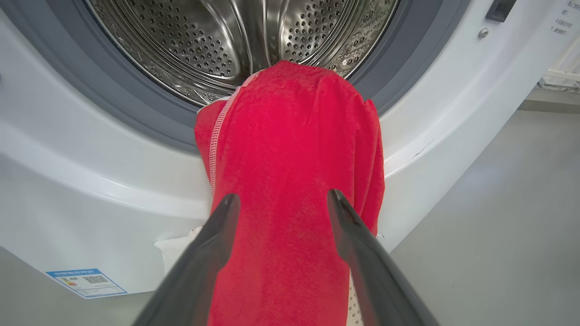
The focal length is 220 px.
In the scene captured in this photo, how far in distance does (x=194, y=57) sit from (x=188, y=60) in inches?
0.51

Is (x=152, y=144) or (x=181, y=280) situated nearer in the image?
(x=181, y=280)

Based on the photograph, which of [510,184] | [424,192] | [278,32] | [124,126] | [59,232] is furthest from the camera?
[510,184]

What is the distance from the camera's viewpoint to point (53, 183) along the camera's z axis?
0.18m

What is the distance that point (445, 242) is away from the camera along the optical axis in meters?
0.52

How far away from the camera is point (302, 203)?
19.9cm

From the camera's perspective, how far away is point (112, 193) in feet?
0.67

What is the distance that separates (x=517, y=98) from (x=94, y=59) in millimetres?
383

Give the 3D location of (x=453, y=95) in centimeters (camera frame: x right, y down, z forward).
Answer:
(16.3, -6.0, 21.3)

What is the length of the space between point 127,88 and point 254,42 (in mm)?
314

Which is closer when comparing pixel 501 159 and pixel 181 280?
pixel 181 280

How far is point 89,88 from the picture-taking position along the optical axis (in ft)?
0.48

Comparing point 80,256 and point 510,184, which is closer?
point 80,256

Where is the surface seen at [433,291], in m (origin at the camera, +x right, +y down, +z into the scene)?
(0.293, 0.270, 0.430)

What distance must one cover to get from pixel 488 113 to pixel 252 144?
0.794 feet

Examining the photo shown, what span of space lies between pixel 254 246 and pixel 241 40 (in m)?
0.39

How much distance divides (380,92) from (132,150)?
0.739ft

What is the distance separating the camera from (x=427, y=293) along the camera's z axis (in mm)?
426

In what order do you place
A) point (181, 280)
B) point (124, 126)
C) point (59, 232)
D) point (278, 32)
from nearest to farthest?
1. point (181, 280)
2. point (124, 126)
3. point (59, 232)
4. point (278, 32)

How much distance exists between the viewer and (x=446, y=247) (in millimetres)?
508

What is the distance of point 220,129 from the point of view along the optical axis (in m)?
0.20

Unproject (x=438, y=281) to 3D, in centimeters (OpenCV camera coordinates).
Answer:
(31.4, 25.9, 44.6)

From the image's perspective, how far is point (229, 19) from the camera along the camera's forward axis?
40.7 centimetres
